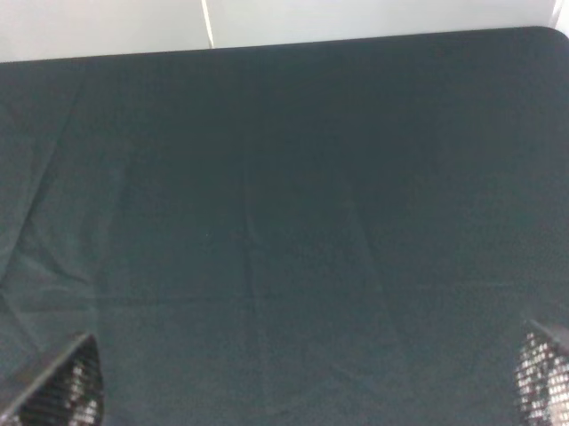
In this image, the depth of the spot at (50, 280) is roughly 45.2 cm.
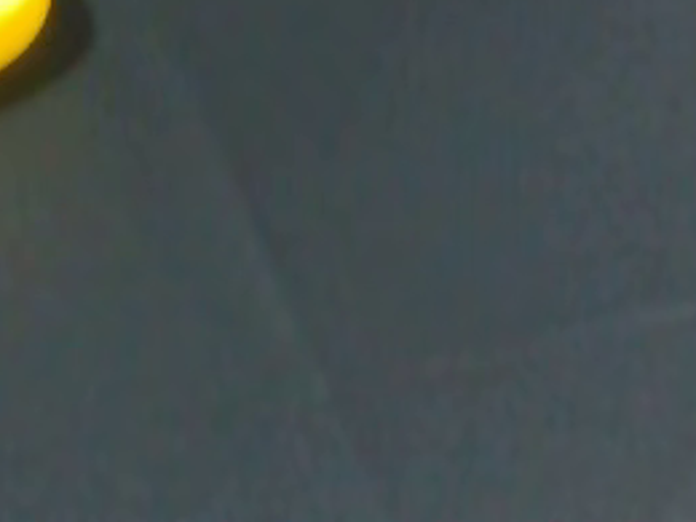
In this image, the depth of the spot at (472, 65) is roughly 47.6 cm.
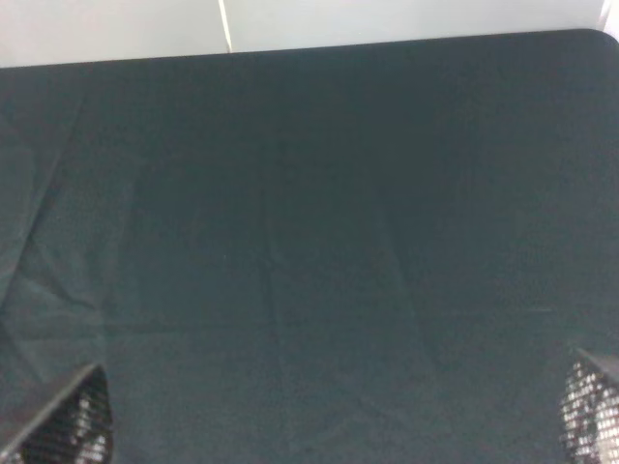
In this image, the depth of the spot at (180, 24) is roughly 65.1 cm.
